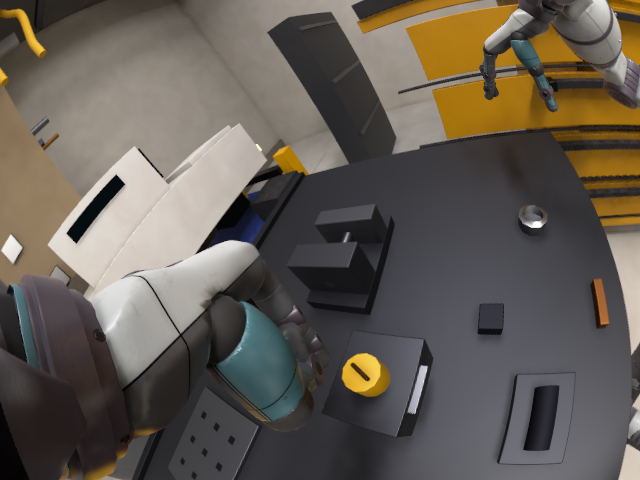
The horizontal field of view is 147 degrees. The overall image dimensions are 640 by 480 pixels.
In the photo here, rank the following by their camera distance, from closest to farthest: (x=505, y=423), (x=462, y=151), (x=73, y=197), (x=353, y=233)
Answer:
(x=505, y=423), (x=353, y=233), (x=462, y=151), (x=73, y=197)

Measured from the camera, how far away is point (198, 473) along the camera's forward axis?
30.3 cm

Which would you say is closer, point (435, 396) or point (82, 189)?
point (435, 396)

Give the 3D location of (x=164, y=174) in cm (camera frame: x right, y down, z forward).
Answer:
(-210.1, -88.5, 282.8)

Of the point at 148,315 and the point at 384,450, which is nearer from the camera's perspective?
the point at 148,315

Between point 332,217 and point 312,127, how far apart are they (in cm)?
412.5

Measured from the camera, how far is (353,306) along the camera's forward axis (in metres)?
0.41

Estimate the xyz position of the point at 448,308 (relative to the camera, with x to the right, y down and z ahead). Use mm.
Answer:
(204, 109, 349)

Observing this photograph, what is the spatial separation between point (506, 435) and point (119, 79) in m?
4.29

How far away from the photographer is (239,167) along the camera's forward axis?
6.683ft

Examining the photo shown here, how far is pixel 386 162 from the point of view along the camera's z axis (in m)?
0.73

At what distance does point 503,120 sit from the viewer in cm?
63.7

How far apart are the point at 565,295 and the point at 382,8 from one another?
0.87 m

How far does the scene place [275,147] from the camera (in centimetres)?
443.9

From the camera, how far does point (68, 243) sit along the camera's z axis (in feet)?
3.14

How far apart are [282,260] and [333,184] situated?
1.015 feet

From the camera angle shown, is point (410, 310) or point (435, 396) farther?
point (410, 310)

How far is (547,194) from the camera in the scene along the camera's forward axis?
351 millimetres

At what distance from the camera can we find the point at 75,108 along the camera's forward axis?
167.9 cm

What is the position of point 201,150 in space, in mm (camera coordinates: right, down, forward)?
(-954, -720, 1758)

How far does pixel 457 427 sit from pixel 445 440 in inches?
0.91

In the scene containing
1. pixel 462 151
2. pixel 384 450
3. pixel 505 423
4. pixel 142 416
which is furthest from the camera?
pixel 462 151

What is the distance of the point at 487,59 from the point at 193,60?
4.50 m
